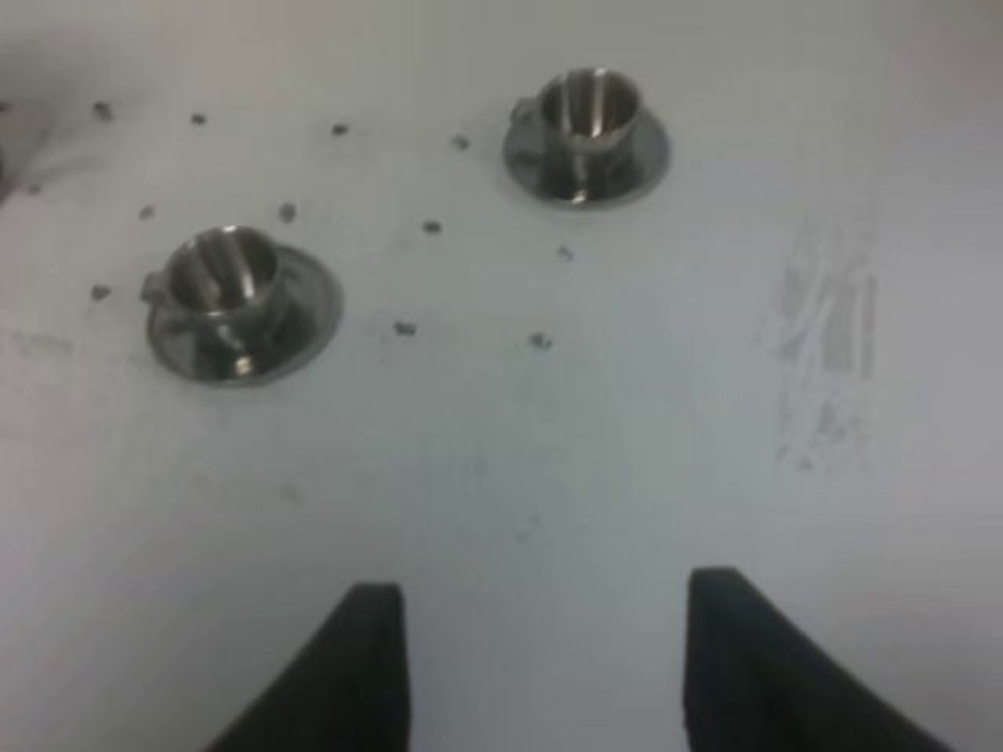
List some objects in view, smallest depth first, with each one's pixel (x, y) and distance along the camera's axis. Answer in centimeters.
stainless steel cup: [226, 282], 48.2 cm
metal saucer: [314, 312], 49.2 cm
stainless steel cup: [588, 118], 54.3 cm
metal saucer: [524, 149], 55.1 cm

